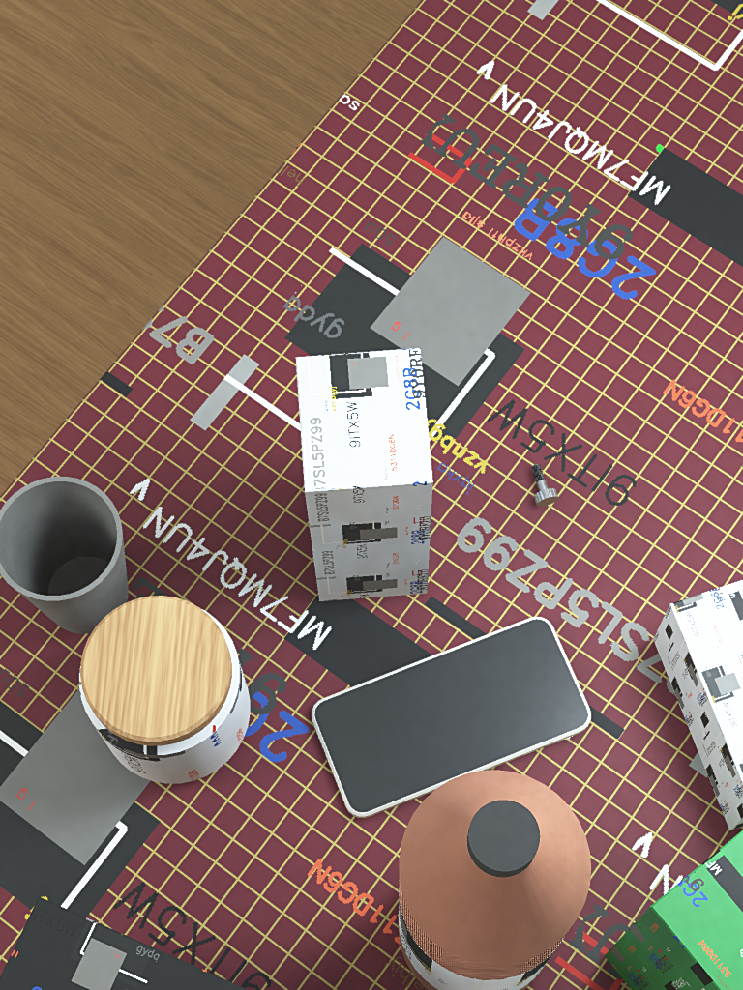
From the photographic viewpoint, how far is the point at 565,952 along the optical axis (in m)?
1.068

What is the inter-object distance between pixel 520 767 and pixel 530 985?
0.126 meters

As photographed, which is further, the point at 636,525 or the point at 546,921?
the point at 636,525

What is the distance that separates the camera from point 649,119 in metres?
1.255

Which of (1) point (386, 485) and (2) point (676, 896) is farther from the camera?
(1) point (386, 485)

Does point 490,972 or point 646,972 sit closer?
point 490,972

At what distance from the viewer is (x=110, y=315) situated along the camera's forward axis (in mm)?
2256

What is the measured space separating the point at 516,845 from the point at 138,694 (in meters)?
0.303

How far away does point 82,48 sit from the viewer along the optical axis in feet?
7.827

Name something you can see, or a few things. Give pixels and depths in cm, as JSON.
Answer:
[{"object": "bottle", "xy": [489, 882], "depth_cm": 80.1}, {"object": "jar", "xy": [164, 689], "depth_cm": 101.6}]

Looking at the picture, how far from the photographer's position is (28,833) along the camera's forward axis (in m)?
1.095

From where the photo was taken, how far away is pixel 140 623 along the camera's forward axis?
3.376 feet

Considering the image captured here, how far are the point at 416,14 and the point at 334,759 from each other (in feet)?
1.718

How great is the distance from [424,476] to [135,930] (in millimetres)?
328

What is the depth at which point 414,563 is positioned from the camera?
108.4 centimetres

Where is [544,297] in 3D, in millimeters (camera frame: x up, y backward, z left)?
(128, -1210, -112)

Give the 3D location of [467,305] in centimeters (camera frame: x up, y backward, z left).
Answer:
(12.2, -120.9, -6.2)

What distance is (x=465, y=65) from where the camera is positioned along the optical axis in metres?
1.271
